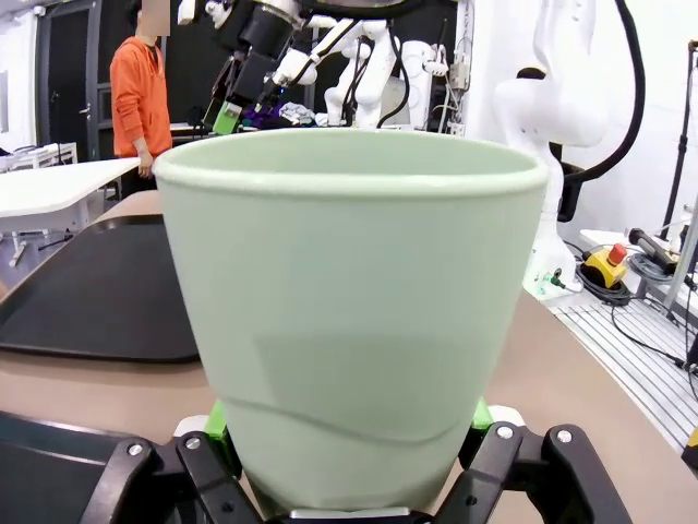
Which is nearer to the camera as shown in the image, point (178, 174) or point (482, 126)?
point (178, 174)

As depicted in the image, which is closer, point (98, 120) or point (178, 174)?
point (178, 174)

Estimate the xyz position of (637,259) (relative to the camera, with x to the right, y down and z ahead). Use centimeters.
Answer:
(71.2, -2.4, 79.4)

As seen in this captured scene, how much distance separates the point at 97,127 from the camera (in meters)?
3.88

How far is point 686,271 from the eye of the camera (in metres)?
0.63

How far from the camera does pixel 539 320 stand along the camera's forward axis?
1.173 feet

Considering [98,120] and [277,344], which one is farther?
[98,120]

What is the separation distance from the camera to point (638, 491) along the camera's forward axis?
0.17 meters

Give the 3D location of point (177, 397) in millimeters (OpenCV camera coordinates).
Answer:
(-113, 85, 235)

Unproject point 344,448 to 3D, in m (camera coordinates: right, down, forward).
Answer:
(-0.001, 0.037, 0.077)

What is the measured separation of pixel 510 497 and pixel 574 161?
337.9 centimetres

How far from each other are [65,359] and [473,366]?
0.31 meters

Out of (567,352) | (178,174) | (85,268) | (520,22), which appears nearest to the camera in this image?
(178,174)

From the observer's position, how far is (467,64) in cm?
416.0

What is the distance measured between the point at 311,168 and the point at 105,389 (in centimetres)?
22.1

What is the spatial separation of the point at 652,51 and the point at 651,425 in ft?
10.05

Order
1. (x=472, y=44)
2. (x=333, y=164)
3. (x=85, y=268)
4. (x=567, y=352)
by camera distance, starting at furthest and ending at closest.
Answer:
(x=472, y=44) → (x=85, y=268) → (x=567, y=352) → (x=333, y=164)

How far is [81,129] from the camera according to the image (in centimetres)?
383.0

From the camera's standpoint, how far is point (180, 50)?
147.68 inches

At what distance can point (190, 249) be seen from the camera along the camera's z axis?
64 mm

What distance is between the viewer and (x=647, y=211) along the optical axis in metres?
2.21

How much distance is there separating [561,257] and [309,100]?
4.20m

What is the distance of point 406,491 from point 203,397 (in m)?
0.19
